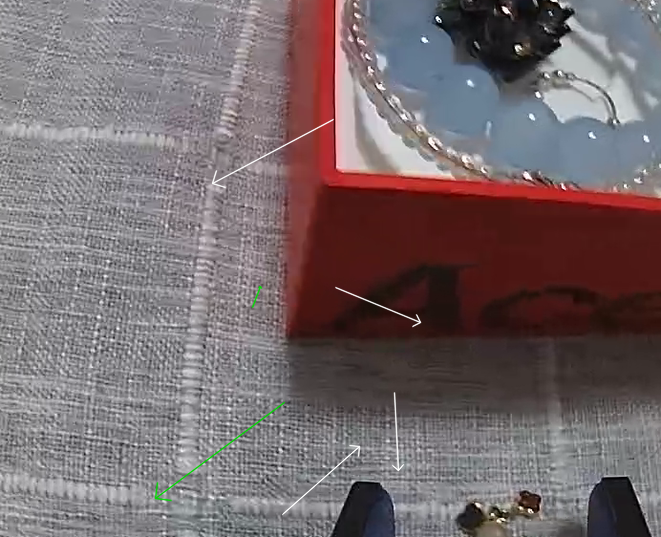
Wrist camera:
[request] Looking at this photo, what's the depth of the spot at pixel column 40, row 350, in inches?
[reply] 4.7 inches from the camera.
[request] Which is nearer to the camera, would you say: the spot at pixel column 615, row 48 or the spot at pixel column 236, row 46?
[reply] The spot at pixel column 615, row 48 is closer.
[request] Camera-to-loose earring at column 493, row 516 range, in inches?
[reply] The loose earring at column 493, row 516 sits about 4.6 inches away.
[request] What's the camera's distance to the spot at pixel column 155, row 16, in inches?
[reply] The camera is 6.0 inches from the spot at pixel column 155, row 16.
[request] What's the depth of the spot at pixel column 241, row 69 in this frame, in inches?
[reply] I'd say 5.9 inches.
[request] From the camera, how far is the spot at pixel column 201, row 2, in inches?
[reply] It's 6.1 inches away.
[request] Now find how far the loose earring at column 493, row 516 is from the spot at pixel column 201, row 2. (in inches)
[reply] That's roughly 5.1 inches.
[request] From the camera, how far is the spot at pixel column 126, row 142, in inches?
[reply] The spot at pixel column 126, row 142 sits about 5.4 inches away.
